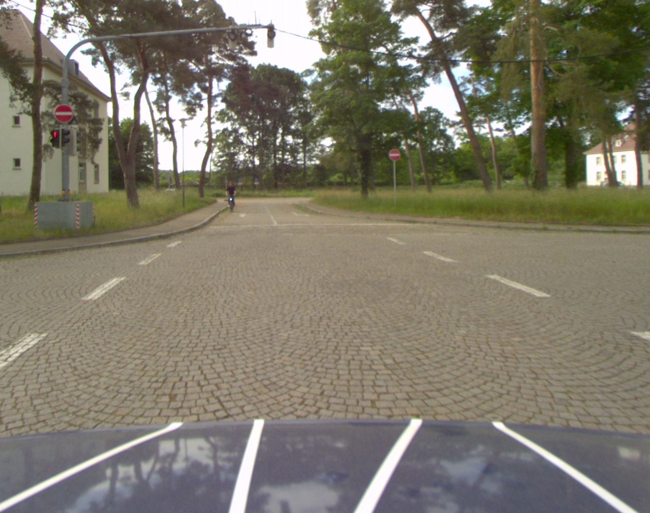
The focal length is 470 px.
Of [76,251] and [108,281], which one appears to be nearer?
[108,281]

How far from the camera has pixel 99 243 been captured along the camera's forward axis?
13184 millimetres

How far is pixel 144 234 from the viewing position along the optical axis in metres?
15.4

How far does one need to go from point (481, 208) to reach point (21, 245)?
17.6 metres

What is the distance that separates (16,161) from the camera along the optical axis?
3425 centimetres

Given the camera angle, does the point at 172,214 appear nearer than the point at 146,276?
No

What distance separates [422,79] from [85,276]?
2423 cm

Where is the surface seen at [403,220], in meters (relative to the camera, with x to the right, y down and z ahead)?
(3.35, -1.70, 21.69)

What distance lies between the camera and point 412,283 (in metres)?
8.22

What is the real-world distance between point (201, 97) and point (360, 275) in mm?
42984

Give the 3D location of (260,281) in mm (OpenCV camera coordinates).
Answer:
(-1180, 409, 8092)

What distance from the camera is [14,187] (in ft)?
113

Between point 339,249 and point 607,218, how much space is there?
11.7m

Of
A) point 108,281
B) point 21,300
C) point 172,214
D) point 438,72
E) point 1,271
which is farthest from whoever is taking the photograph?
point 438,72

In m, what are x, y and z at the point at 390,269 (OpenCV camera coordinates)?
(1.19, 0.21, 9.52)

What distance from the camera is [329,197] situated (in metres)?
36.8

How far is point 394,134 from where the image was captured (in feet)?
91.7

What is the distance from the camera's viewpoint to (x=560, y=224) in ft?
61.8

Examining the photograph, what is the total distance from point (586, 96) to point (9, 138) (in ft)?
127

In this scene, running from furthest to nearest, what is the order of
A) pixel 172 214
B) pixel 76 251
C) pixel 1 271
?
pixel 172 214, pixel 76 251, pixel 1 271

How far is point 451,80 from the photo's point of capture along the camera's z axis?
1116 inches

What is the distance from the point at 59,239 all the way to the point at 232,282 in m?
8.19

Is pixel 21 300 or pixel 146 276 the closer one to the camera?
pixel 21 300
